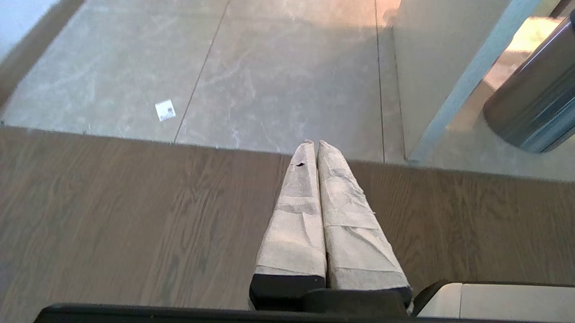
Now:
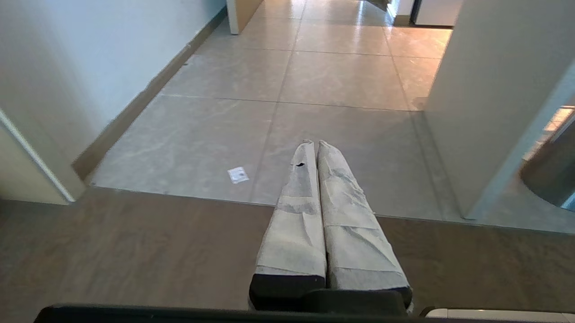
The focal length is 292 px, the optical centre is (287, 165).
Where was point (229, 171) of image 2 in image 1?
[156, 106]
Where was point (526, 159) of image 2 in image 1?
[494, 90]
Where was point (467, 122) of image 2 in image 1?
[424, 47]
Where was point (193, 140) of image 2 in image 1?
[119, 67]
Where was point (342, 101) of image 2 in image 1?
[300, 14]
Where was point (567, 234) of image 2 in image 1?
[511, 177]
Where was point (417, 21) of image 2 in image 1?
out of view
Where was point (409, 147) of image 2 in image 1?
[365, 74]
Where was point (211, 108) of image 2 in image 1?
[143, 26]
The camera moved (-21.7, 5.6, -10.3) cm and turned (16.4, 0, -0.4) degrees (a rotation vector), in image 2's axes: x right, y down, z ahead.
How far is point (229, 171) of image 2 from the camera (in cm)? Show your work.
Match in image 1: (156, 106)
Lens distortion: small
With the camera's turn undone = (156, 106) rotated by (-16.4, 0, 0.4) degrees = (158, 190)
Parallax in x = 158 - 229 = -71 px
Pixels from centre = 158 - 287 = -129 px
Depth = (focal length * move right - pixels from centre * move ahead) / parallax = (292 * (-21.7) - (-129) * (-10.3)) / (-71) = (-6336.4 - 1328.7) / (-71) = -7665.1 / (-71) = 108.0 cm
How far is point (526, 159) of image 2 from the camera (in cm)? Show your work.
Match in image 1: (494, 90)
Lens distortion: small
With the camera's turn undone = (494, 90) rotated by (-16.4, 0, 0.4) degrees = (488, 177)
Parallax in x = 488 - 526 = -38 px
Pixels from centre = 488 - 287 = 201 px
Depth = (focal length * move right - pixels from centre * move ahead) / parallax = (292 * (-21.7) - 201 * (-10.3)) / (-38) = (-6336.4 - (-2070.3)) / (-38) = -4266.1 / (-38) = 112.3 cm
